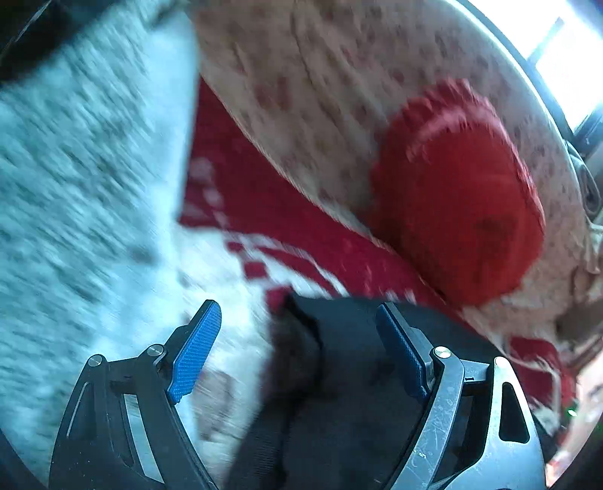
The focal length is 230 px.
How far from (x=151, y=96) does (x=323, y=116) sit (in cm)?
26.2

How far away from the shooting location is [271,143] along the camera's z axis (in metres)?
0.323

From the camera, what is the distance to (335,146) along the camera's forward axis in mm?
331

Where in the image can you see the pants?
(339, 377)

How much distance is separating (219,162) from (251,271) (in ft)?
0.386

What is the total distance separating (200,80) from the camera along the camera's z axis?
19.3 cm

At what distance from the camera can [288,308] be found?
171 millimetres

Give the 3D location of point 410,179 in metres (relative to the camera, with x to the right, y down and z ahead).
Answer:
(0.142, -0.085, 0.261)

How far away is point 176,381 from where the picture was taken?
0.198ft

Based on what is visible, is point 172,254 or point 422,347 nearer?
point 422,347

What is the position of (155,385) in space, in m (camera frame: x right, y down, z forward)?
(-0.045, 0.043, 0.053)

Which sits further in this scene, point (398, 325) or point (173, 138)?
point (173, 138)

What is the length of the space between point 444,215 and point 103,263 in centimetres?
34.5

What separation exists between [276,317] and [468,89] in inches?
15.34

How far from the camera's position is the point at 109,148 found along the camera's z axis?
0.094 meters

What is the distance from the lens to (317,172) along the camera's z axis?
34.9 centimetres

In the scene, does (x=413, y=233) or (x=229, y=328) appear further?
(x=413, y=233)

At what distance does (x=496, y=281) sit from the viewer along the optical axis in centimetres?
29.3
